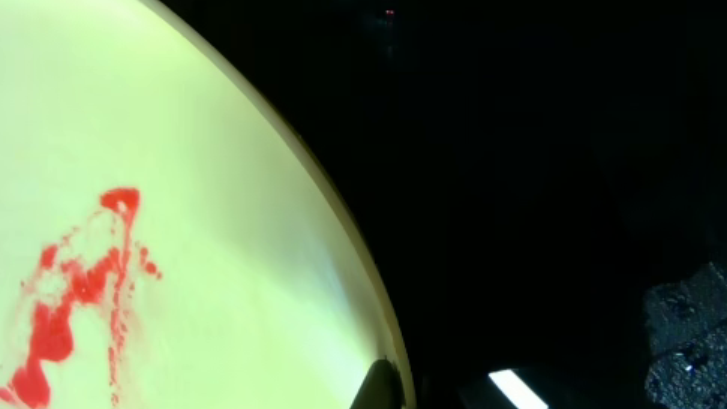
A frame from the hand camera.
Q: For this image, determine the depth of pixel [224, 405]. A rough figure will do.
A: 4 inches.
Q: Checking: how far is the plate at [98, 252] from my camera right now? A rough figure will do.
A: 4 inches.
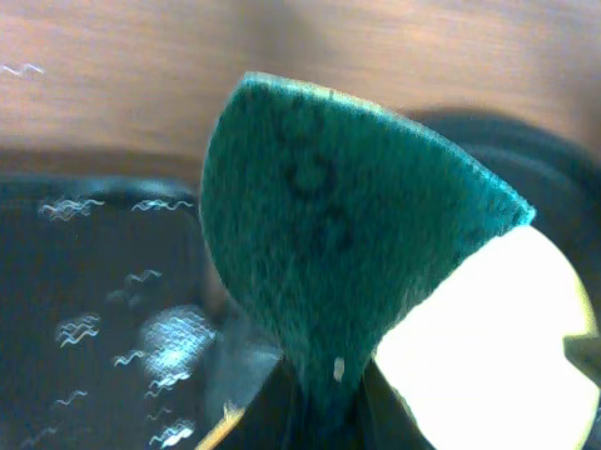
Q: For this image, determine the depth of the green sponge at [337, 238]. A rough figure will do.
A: 3 inches.
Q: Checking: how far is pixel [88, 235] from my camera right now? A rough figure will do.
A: 9 inches.
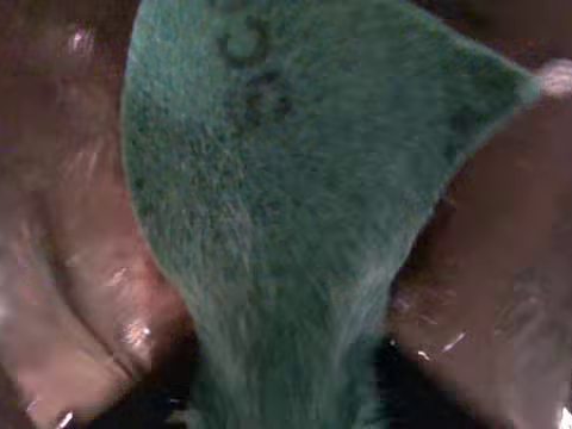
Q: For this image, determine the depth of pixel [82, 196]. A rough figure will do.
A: 4 inches.
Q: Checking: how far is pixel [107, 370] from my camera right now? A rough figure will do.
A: 4 inches.
